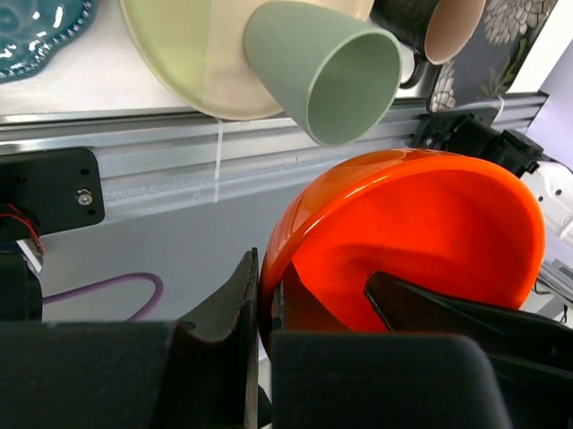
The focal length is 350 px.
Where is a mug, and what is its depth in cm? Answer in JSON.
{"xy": [335, 80], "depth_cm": 26.6}
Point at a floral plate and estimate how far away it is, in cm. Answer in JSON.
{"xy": [37, 27], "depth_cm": 19.0}
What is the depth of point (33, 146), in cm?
24.3
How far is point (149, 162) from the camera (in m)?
0.30
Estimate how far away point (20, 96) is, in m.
0.22
